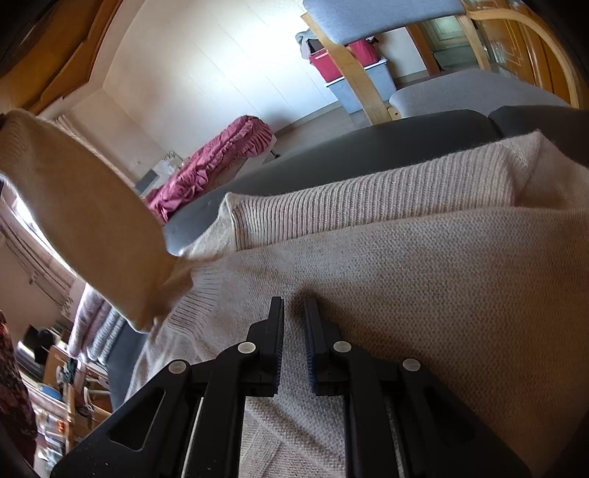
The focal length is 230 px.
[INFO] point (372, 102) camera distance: 0.26 meters.
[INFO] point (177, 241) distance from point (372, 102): 0.47 meters.
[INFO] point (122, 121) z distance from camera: 2.37 meters.
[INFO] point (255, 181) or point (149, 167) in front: Point (255, 181).
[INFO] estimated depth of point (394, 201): 0.12 meters.
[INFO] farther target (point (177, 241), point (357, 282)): Point (177, 241).
